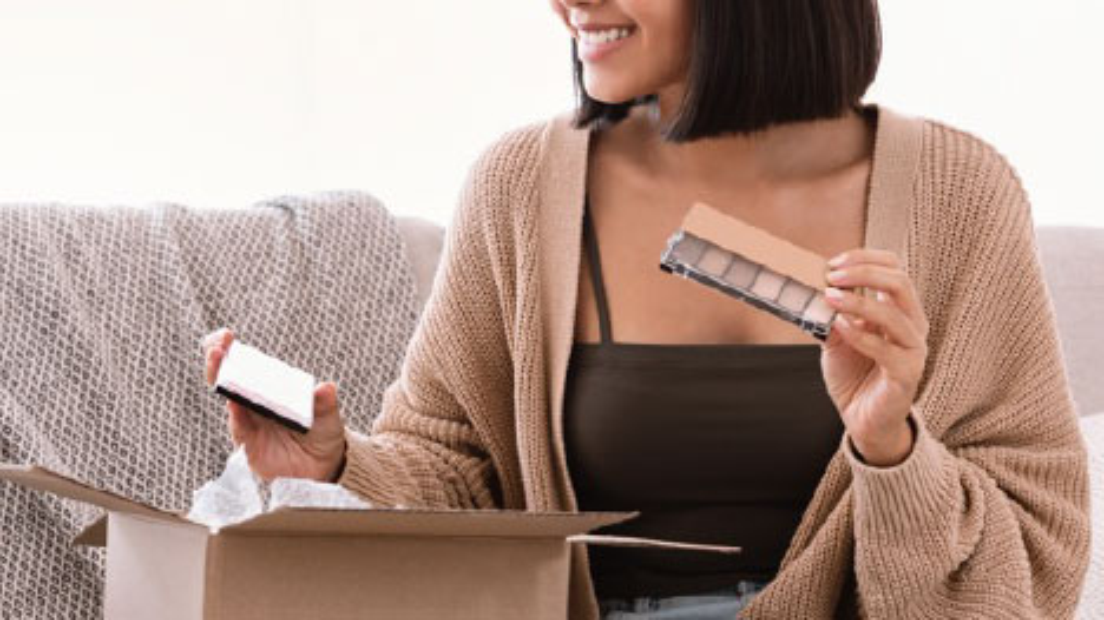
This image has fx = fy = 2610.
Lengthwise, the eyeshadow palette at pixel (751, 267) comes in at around 0.14m.
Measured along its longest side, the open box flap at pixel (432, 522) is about 0.30m.
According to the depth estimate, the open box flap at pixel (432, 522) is 1.88m from the camera.
